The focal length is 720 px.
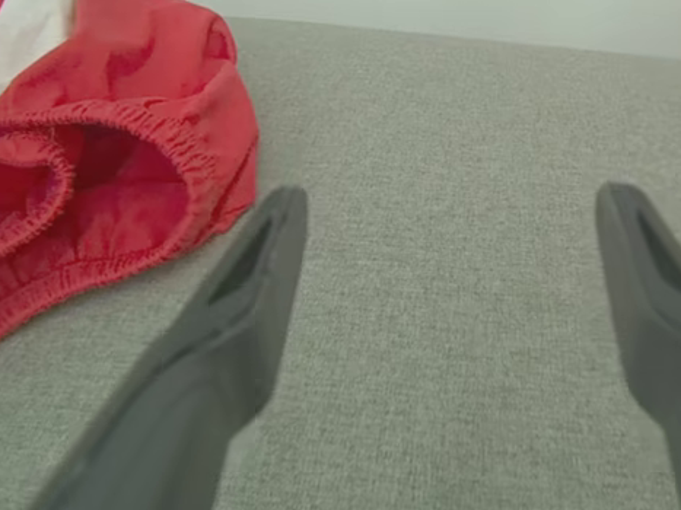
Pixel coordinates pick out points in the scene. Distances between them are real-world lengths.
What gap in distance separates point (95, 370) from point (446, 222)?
0.13 metres

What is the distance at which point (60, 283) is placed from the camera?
252mm

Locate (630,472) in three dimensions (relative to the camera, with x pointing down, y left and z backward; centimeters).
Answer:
(6.2, -8.2, -19.5)

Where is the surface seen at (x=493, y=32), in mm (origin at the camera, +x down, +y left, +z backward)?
(-196, -134, -599)

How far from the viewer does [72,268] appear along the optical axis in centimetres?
25.5

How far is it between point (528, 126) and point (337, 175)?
3.95 inches

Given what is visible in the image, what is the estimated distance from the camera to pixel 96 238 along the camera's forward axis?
268 mm

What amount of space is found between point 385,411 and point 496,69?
0.808 ft

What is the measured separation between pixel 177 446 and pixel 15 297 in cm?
19.7

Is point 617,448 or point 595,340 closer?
point 617,448

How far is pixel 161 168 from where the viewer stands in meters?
0.27

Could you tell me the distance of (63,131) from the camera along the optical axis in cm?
25.3

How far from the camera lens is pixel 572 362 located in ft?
0.73

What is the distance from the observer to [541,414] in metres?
0.21

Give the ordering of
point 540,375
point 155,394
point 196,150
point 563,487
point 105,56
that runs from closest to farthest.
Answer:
point 155,394 < point 563,487 < point 540,375 < point 196,150 < point 105,56

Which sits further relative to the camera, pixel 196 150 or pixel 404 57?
pixel 404 57

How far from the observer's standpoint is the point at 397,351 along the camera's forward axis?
0.23 meters

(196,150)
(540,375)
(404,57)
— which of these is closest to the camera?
(540,375)

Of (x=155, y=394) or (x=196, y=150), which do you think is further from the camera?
(x=196, y=150)

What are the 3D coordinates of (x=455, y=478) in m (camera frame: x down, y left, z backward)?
(0.062, -0.032, -0.200)

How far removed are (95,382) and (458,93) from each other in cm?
22.7

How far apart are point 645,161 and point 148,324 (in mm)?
218

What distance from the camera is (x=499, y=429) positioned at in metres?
0.21
